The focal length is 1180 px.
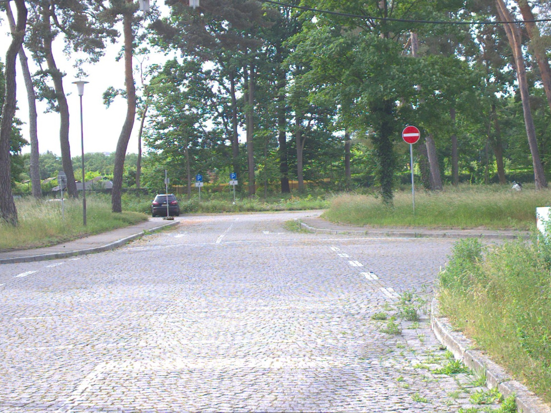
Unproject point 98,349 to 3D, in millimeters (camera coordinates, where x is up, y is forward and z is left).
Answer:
(-1367, 11396, 1711)

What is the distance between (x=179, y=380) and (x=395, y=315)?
15.9ft

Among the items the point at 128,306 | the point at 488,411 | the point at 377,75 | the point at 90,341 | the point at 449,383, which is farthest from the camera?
the point at 377,75

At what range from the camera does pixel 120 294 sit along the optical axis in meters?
17.2

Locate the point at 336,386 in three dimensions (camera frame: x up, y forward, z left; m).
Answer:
(-1.38, 9.09, -0.47)

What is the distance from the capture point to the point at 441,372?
988 cm

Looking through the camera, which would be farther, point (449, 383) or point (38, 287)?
point (38, 287)

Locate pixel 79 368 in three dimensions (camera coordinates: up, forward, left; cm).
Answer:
(-139, 1021, 170)

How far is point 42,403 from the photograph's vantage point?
8515 mm

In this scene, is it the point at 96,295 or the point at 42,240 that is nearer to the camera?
the point at 96,295

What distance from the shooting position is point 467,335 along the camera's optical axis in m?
10.9

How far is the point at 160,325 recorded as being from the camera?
13.3 metres

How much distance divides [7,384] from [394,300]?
22.9 feet

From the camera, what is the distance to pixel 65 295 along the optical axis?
17.8 meters

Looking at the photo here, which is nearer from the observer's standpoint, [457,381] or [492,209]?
[457,381]

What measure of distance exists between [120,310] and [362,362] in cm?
551

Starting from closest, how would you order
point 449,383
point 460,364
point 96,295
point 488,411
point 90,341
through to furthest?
point 488,411, point 449,383, point 460,364, point 90,341, point 96,295

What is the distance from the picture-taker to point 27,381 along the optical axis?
9.70m

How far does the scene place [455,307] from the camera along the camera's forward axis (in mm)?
11973

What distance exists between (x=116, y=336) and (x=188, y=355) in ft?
5.75

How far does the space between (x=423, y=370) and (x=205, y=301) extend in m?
6.25

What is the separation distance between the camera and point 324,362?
33.7 feet

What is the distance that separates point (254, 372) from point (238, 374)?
0.89 ft
